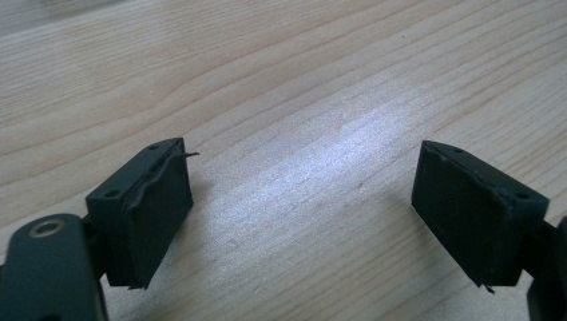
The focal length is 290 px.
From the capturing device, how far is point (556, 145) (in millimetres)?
121

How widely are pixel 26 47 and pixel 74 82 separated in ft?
0.105

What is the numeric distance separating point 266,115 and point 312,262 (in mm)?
60

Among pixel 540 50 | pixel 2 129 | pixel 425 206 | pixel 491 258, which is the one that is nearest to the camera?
pixel 491 258

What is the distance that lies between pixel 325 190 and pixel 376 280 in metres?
0.034

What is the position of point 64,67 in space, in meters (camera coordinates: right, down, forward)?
(-0.095, -0.041, 0.125)

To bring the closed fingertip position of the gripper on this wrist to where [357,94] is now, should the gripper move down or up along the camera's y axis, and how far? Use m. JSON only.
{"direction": "up", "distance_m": 0.037}

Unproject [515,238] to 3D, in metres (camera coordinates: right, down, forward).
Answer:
(0.050, 0.017, 0.062)

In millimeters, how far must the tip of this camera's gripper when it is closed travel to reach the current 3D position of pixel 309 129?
21

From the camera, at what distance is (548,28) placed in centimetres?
15.3

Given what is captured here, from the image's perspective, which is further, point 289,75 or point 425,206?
point 289,75

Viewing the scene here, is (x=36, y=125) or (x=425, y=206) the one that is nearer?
(x=425, y=206)

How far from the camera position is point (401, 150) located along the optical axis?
0.116 m

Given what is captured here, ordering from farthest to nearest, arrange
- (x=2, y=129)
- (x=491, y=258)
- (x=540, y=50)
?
(x=540, y=50), (x=2, y=129), (x=491, y=258)

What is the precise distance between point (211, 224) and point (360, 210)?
0.053 meters

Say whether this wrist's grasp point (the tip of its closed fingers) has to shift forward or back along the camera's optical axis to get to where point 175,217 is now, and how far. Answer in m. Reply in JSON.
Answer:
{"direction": "back", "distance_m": 0.033}

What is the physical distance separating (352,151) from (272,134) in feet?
0.107

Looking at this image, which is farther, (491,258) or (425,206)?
(425,206)

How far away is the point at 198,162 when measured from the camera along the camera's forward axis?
110mm

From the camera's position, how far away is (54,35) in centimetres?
13.3

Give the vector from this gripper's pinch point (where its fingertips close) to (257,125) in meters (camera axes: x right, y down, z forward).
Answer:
(-0.020, -0.022, 0.005)

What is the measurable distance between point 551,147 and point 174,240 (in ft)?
0.505

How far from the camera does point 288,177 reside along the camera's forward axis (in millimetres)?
109

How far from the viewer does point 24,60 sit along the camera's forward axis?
0.413 ft

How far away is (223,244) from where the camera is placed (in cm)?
9.8

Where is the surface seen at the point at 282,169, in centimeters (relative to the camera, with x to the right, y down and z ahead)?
(0.0, 0.3, 11.0)

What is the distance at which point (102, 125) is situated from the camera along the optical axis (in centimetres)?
11.4
